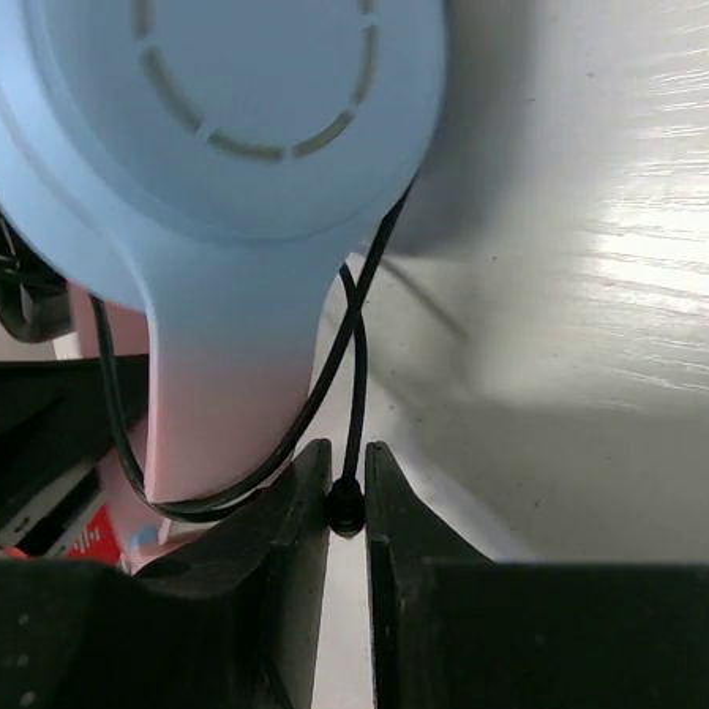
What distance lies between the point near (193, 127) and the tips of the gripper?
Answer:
85 mm.
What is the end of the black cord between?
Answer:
The end of the black cord is between the two dark gripper jaws.
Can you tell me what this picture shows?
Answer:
A close-up from a gripper's camera shows a pale blue and pink plastic object with a round head and a black cord looped around it, on a white surface, with dark gripper jaws around the cord's end.
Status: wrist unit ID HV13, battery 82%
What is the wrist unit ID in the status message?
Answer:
HV13
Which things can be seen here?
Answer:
Blue and pink plastic object, black cord, dark gripper jaws, white surface, and some red and black items at the left
